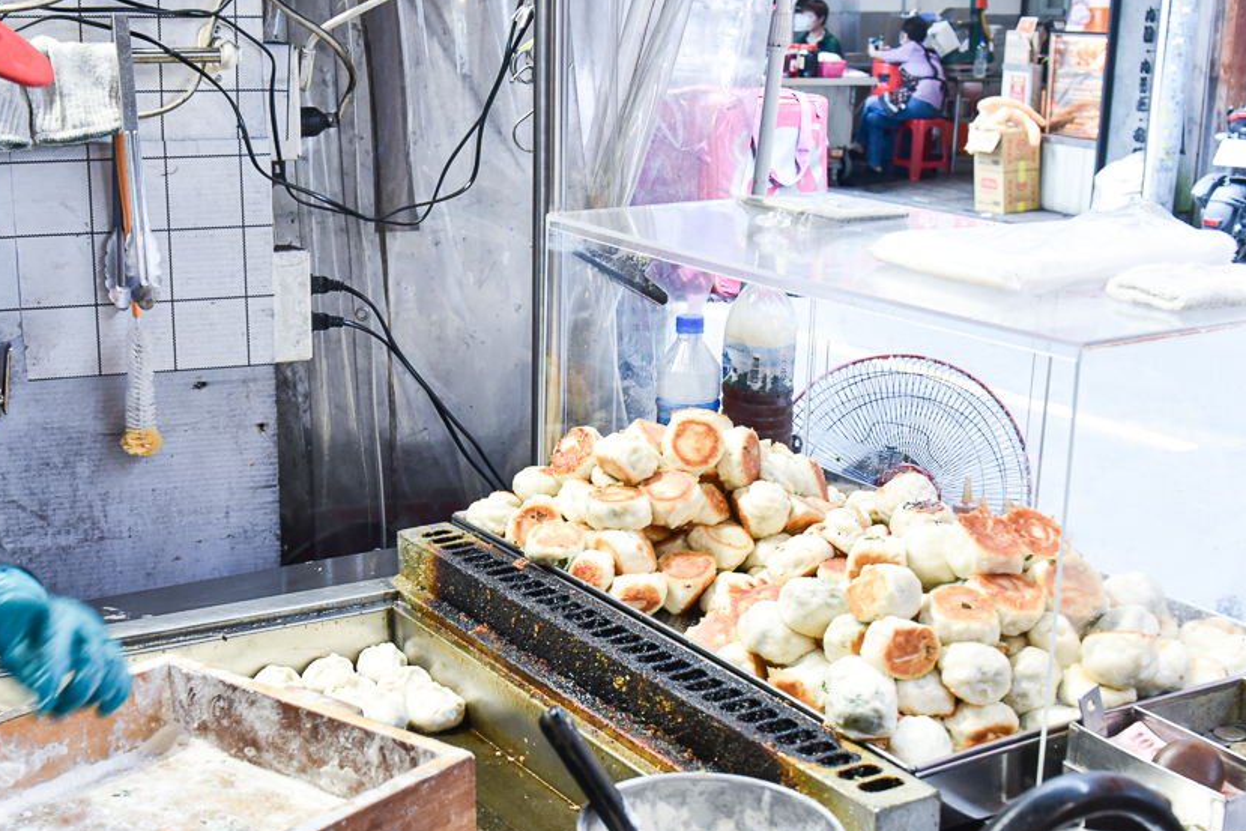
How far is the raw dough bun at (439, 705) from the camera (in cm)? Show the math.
Endpoints: (407, 708), (465, 708)
True span ≈ 8.5 cm
Span in pixels = 465 − 407 = 58 px
Focal length ≈ 1460 px
Depth = focal length × true span ÷ span in pixels = 1460 × 8.5 ÷ 58 = 214.0 cm
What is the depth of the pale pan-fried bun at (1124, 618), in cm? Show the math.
Endpoints: (1094, 624), (1160, 627)
True span ≈ 8.3 cm
Span in pixels = √((1160 − 1094)² + (627 − 624)²) = 66 px
Depth = focal length × true span ÷ span in pixels = 1460 × 8.3 ÷ 66 = 183.6 cm
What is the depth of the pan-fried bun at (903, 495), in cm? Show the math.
Endpoints: (880, 517), (926, 475)
True span ≈ 9.6 cm
Span in pixels = √((926 − 880)² + (517 − 475)²) = 62 px
Depth = focal length × true span ÷ span in pixels = 1460 × 9.6 ÷ 62 = 226.1 cm
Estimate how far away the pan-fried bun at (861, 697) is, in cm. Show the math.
Endpoints: (858, 656), (858, 738)
True span ≈ 9.9 cm
Span in pixels = 738 − 656 = 82 px
Depth = focal length × true span ÷ span in pixels = 1460 × 9.9 ÷ 82 = 176.3 cm
